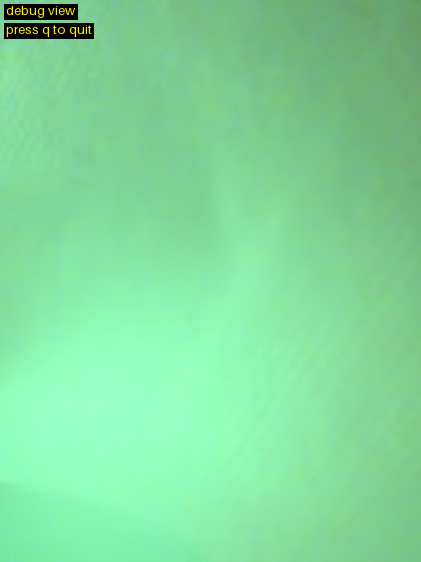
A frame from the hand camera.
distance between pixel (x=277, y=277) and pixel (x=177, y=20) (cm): 8.2
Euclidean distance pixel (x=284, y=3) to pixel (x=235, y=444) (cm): 13.9
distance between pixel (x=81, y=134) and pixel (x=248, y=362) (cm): 9.2
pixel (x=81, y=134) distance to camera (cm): 27.3
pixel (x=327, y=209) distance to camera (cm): 26.2
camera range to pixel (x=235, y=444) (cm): 27.7
